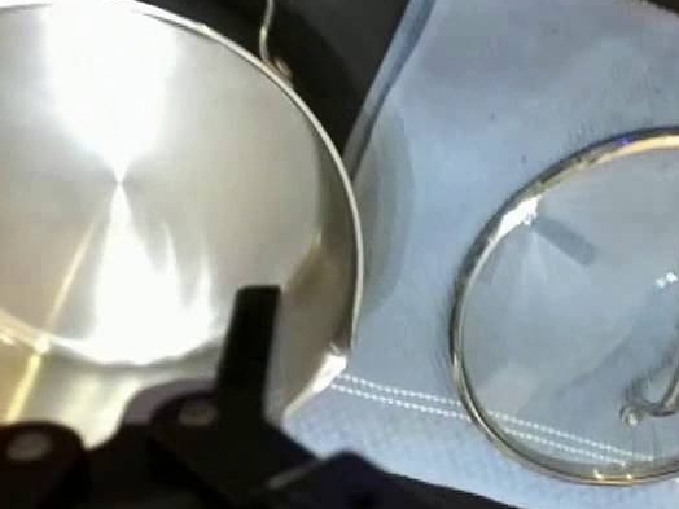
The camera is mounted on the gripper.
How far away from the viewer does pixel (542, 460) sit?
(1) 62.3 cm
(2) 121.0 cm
(1) 62.3 cm
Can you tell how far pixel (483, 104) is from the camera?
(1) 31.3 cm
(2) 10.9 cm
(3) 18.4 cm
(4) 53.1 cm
(4) 53.1 cm
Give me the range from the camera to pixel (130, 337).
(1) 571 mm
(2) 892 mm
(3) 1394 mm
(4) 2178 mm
(1) 571 mm
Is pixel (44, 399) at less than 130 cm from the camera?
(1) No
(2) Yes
(2) Yes
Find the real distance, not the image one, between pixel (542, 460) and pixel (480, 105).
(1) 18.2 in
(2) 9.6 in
(2) 9.6 in
